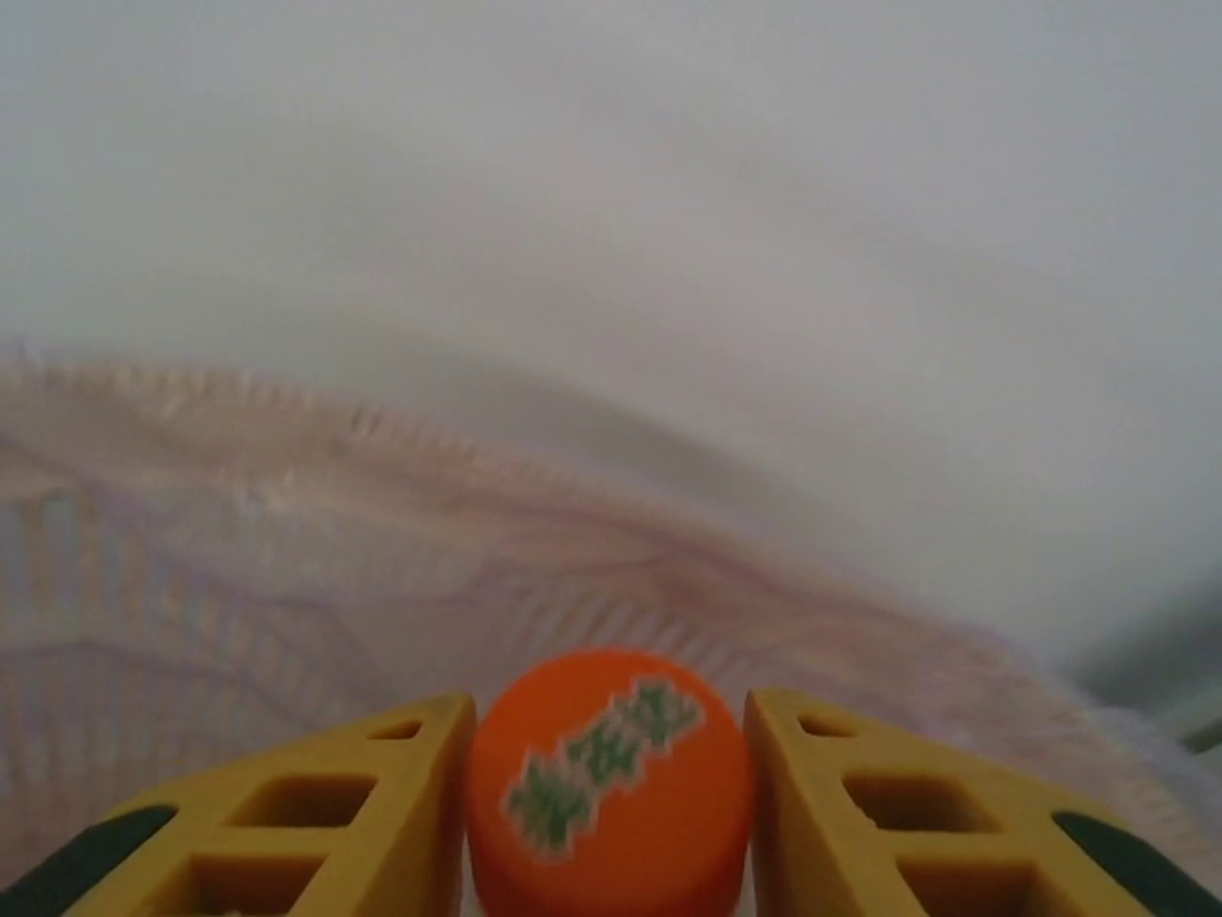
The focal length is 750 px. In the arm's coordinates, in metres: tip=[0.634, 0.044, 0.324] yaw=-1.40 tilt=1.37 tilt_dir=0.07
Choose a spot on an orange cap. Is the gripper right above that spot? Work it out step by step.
Orange cap: pixel (608, 768)
Spot straight below the gripper: (611, 725)
Gap right in the image ≈ -0.006 m
Gap up in the image ≈ -0.013 m
Image right, in the arm's axes = (cos(yaw), sin(yaw)) = (cos(-1.40), sin(-1.40)) = (0.170, -0.985)
Image up, in the arm's axes = (-sin(yaw), cos(yaw)) = (0.985, 0.170)
Move = gap right × image right + gap up × image up = -0.006 × (0.170, -0.985) + (-0.013) × (0.985, 0.170) = (-0.014, 0.004) m
Target = tip + move = (0.634, 0.044) + (-0.014, 0.004) = (0.620, 0.048) m
Distance to move = √((-0.014)² + 0.004²) = 0.015 m
Lined up (within 0.02 m)? 0.015 < 0.02, so yes
